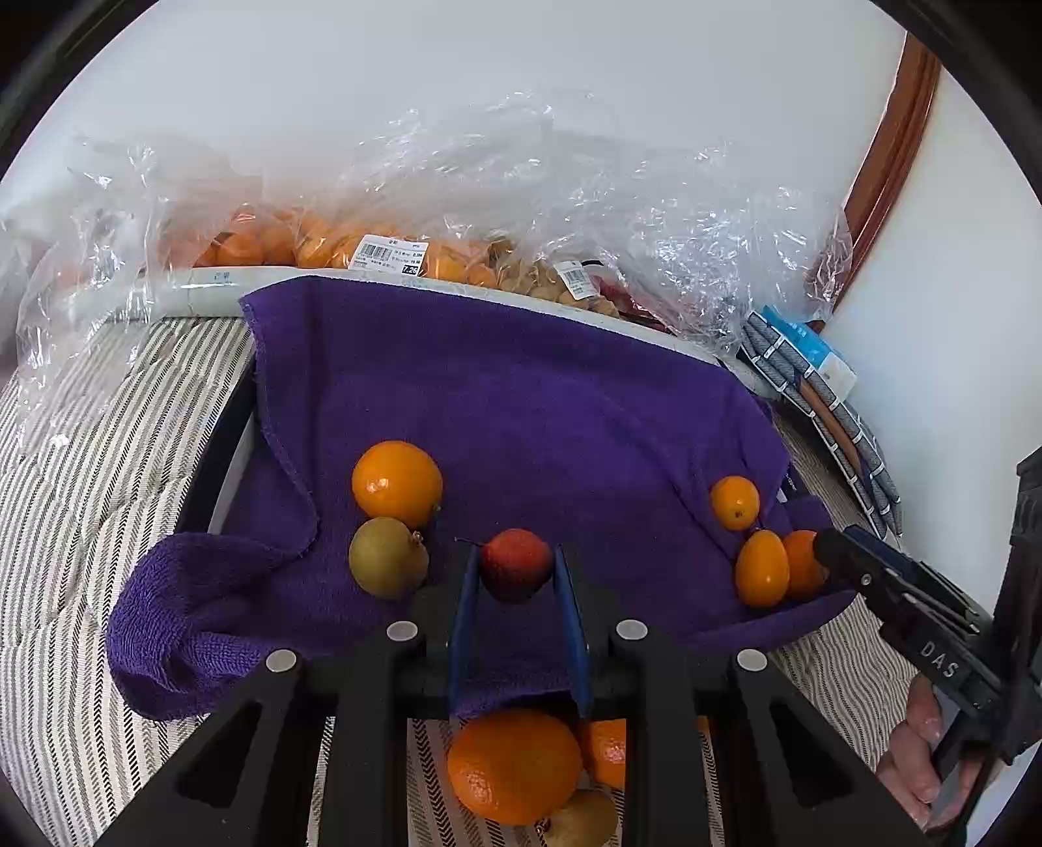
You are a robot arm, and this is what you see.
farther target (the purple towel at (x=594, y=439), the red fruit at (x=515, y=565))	the purple towel
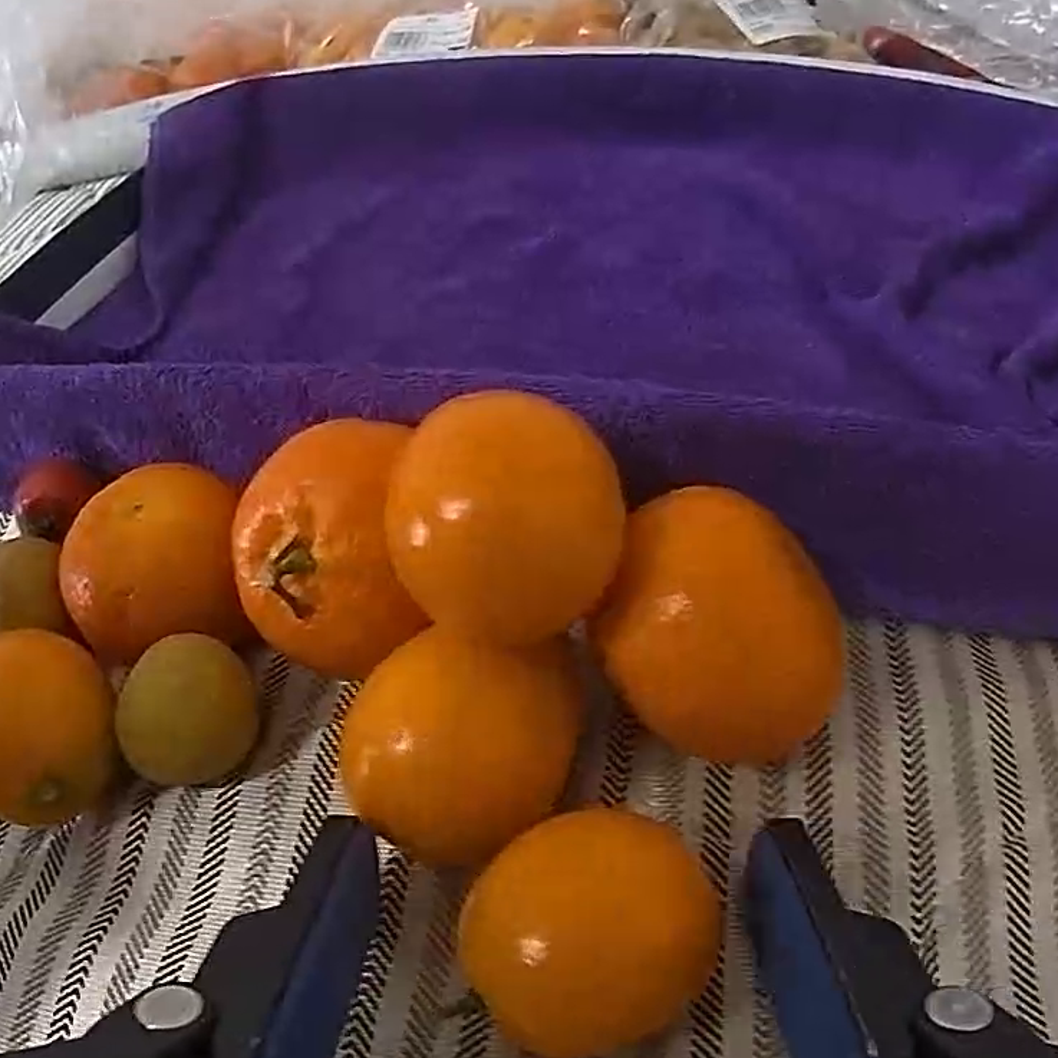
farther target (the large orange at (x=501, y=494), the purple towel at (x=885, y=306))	the purple towel
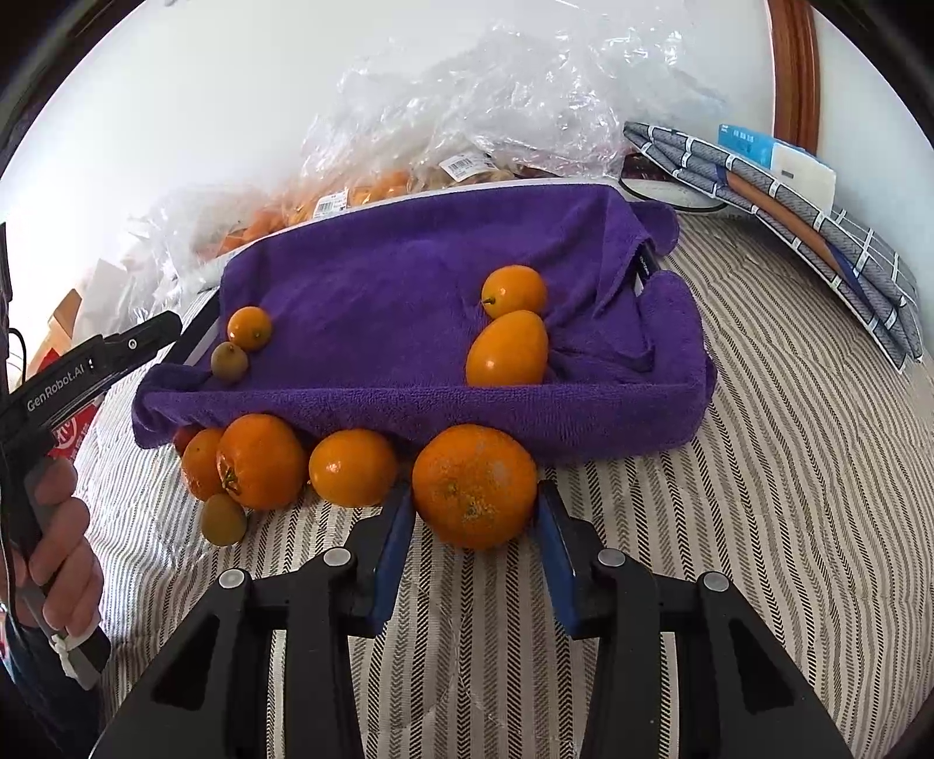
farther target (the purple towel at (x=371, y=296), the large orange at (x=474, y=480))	the purple towel
